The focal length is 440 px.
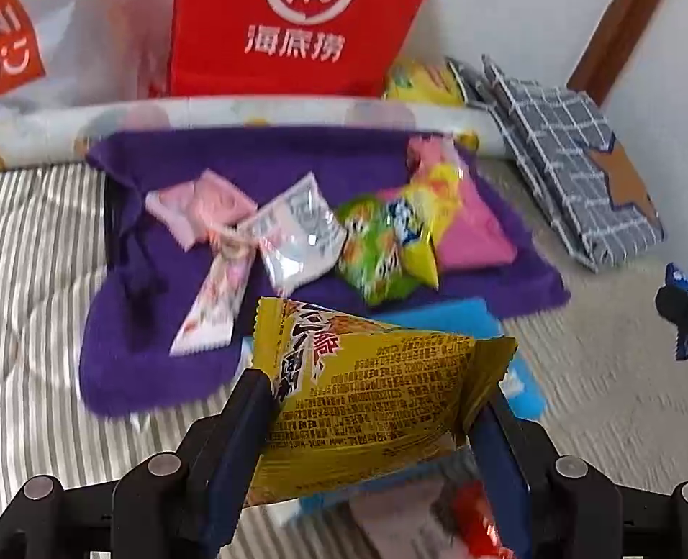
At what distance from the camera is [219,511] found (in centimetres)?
7.2

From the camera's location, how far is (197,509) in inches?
2.74

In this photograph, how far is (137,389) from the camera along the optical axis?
210mm

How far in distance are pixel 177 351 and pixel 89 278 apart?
107 mm

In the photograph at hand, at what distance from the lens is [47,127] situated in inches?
11.15

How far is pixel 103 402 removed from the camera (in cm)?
20.7

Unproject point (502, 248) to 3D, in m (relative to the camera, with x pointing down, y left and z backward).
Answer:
(-0.022, -0.116, -0.310)

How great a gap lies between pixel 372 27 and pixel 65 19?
281 millimetres

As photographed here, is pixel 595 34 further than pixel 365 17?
Yes

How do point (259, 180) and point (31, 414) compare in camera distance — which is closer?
point (31, 414)

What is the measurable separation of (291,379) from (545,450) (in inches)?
2.56

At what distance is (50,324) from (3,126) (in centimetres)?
18.0

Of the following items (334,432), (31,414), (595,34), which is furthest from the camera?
(595,34)

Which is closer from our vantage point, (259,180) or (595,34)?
(259,180)

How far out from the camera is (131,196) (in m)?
0.283

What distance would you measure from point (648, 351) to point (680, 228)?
33.6cm

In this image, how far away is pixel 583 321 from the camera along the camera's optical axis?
378 millimetres

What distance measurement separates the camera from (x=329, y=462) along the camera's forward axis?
0.109 m

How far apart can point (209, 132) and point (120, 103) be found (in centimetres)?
8.4

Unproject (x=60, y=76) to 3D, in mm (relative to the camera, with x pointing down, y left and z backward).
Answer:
(-160, 232, -276)

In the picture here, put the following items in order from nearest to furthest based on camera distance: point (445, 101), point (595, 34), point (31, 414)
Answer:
point (31, 414), point (445, 101), point (595, 34)

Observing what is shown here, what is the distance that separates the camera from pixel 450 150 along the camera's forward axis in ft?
1.244

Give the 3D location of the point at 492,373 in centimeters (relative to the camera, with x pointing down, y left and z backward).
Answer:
(2.2, -3.4, -9.7)
